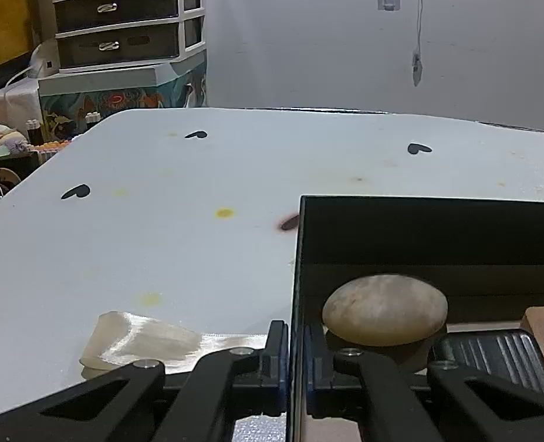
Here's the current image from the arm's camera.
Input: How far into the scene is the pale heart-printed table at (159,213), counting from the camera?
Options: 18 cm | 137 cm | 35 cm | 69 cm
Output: 35 cm
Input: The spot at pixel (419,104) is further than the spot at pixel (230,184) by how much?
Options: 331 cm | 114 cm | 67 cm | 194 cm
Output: 67 cm
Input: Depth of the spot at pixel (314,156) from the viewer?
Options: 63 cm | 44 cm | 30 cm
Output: 44 cm
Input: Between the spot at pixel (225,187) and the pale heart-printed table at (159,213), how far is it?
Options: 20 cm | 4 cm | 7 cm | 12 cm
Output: 7 cm
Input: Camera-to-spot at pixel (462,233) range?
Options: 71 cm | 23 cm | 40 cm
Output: 23 cm
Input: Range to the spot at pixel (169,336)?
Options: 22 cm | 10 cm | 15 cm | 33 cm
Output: 22 cm
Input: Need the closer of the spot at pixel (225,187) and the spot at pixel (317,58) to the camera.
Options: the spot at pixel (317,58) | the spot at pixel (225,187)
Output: the spot at pixel (225,187)
